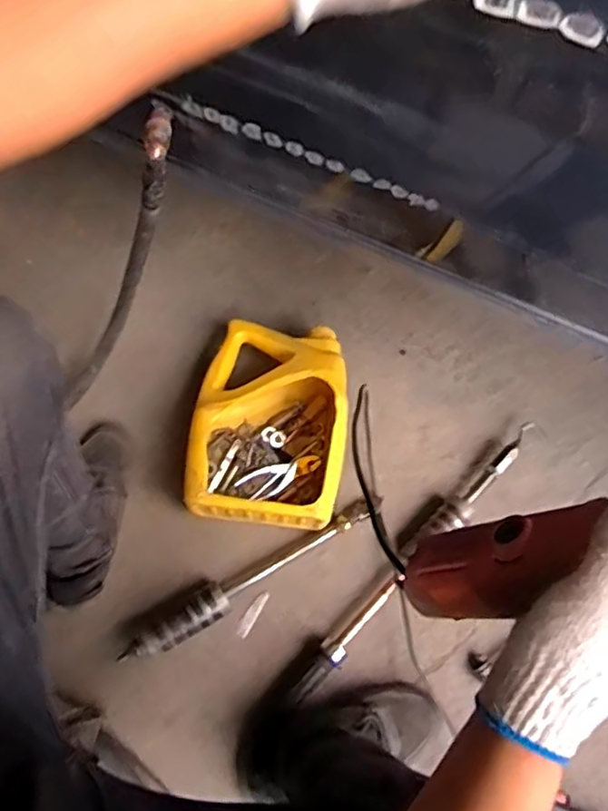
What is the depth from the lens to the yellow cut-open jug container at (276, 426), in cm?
90.8
